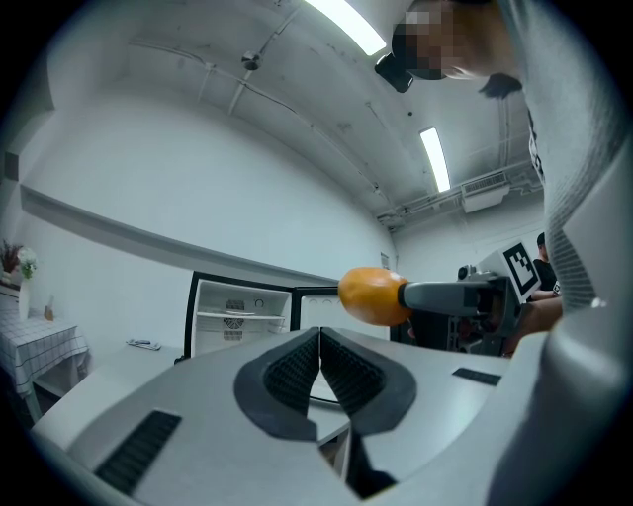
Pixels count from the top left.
- farther from camera: point (314, 226) or point (367, 239)?
= point (367, 239)
- What's the distance from my viewpoint to point (272, 324) in metres? A rough figure will do.
= 0.7
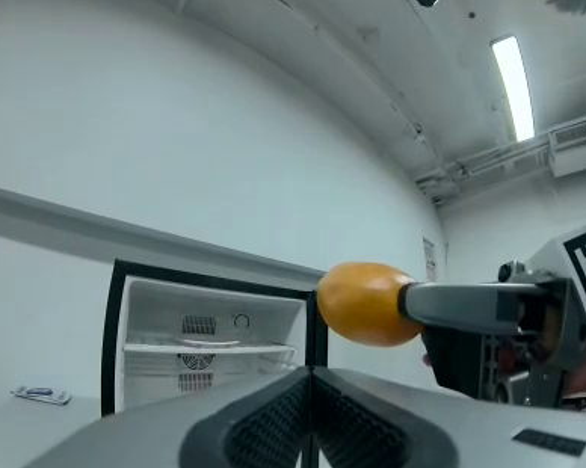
- farther from camera: point (201, 246) or point (296, 280)?
= point (296, 280)
- What's the distance from my viewpoint to point (165, 104) in metres? A rough figure will do.
= 1.1
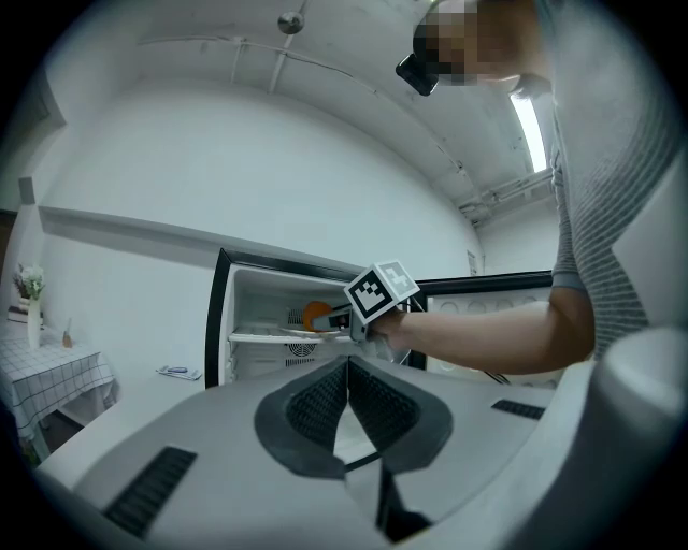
- farther from camera: point (441, 244) or point (356, 266)?
= point (441, 244)
- What's the distance from my viewpoint to point (345, 236) in metres? A rough figure will do.
= 1.1
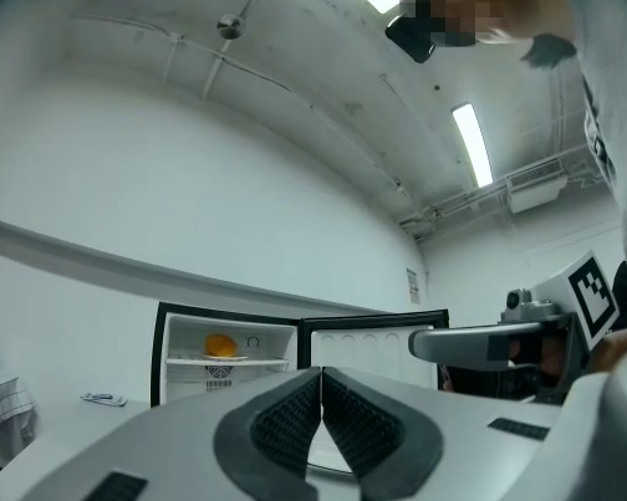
- farther from camera: point (275, 123) or point (329, 320)?
= point (275, 123)
- What's the distance from my viewpoint to point (336, 277) in metres? A rough figure will do.
= 1.7
